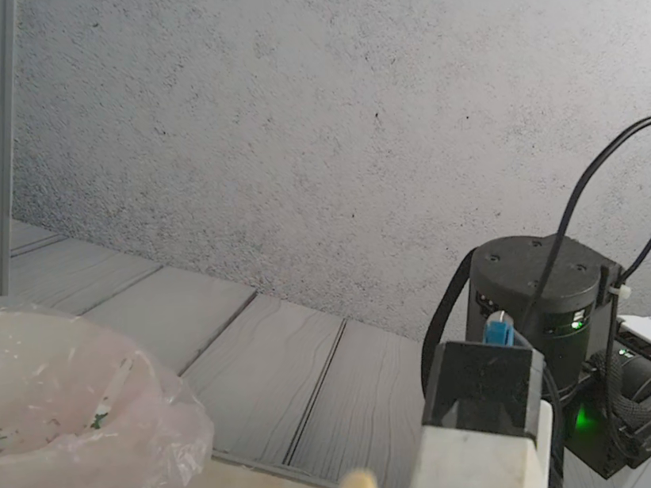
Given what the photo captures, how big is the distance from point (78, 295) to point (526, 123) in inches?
24.49

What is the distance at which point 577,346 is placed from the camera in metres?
0.199

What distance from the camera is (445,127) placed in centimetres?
65.7

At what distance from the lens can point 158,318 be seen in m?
0.782

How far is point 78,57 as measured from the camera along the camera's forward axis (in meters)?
0.745

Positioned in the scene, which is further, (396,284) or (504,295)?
(396,284)

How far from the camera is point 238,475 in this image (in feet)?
2.352

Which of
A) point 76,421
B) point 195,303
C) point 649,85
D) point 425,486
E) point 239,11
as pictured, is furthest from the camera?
point 195,303

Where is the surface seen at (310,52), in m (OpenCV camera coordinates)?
(-0.009, -0.209, 0.679)

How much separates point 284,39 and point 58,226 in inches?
15.05

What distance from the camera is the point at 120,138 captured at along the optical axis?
0.756 meters

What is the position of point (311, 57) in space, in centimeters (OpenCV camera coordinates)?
(-0.8, -20.5, 68.0)

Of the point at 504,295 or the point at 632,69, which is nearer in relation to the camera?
the point at 504,295

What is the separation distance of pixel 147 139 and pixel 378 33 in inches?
12.39

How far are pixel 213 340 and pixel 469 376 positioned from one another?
0.677 meters

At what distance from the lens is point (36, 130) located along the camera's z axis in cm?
77.7

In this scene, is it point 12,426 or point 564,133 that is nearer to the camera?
point 12,426

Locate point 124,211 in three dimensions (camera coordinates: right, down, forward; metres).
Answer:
(-0.248, -0.034, 0.777)

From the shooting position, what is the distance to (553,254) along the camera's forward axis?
0.207m

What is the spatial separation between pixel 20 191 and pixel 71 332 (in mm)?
375

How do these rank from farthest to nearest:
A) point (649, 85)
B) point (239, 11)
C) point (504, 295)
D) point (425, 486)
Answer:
point (239, 11) → point (649, 85) → point (504, 295) → point (425, 486)

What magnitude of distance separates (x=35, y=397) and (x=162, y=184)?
1.106ft

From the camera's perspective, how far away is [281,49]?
2.249 ft
